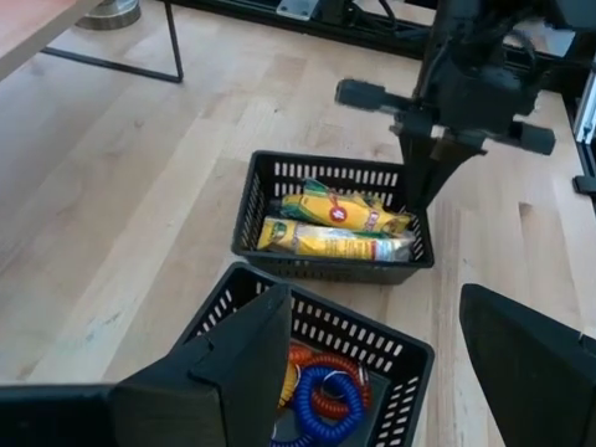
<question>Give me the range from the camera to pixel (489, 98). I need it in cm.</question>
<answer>25.1</answer>
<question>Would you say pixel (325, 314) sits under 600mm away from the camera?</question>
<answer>yes</answer>
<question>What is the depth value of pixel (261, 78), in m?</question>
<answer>0.529</answer>
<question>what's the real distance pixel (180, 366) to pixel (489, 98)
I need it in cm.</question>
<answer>25.7</answer>
